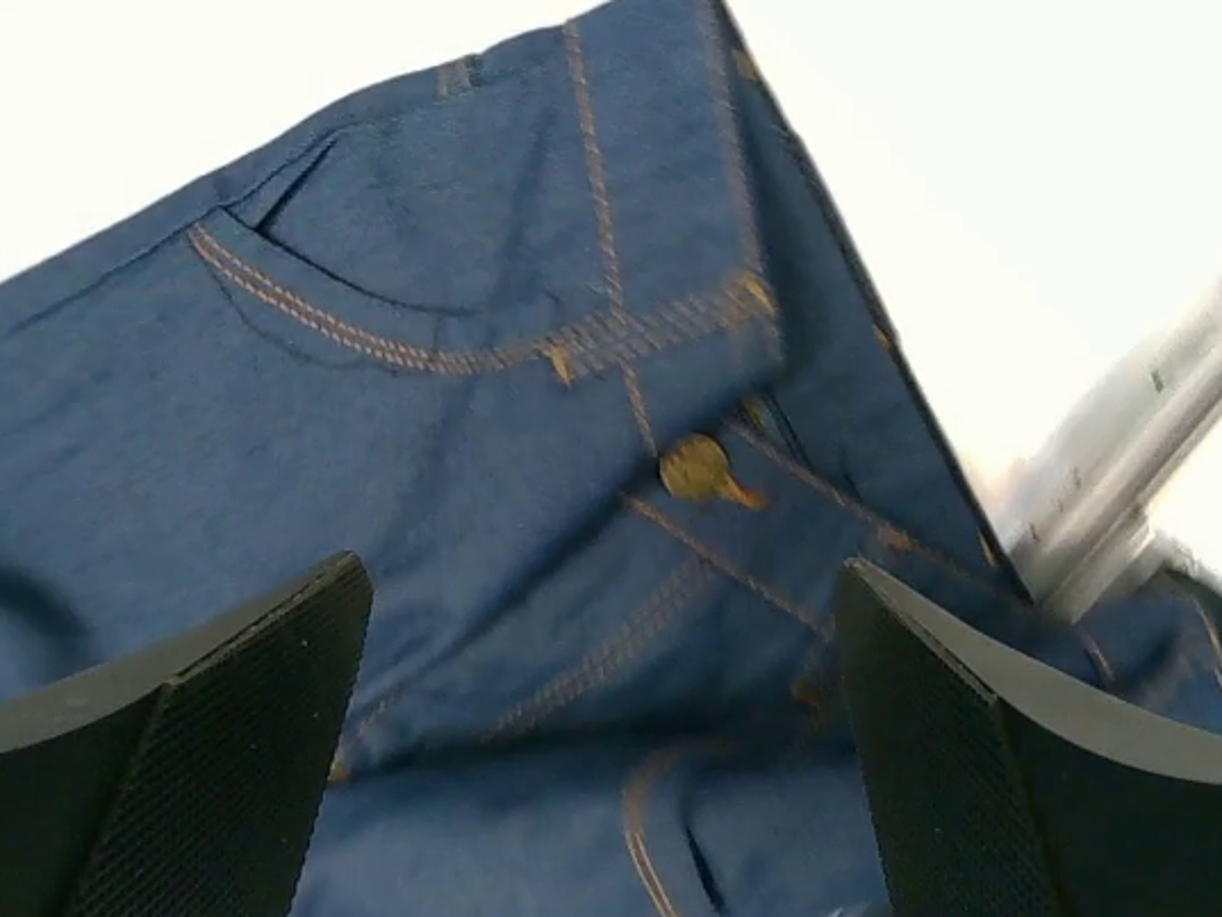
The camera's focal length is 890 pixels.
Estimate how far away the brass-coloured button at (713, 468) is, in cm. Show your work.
True size ≈ 1.8 cm
Endpoints: (710, 499), (716, 443)
Size in pixels = √((716 - 710)² + (499 - 443)²) = 56 px
Distance = focal length × true size / size in pixels = 890 × 1.8 / 56 = 28.6 cm
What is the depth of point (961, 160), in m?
0.258
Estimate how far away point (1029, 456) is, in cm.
27.6
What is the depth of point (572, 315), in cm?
27.4
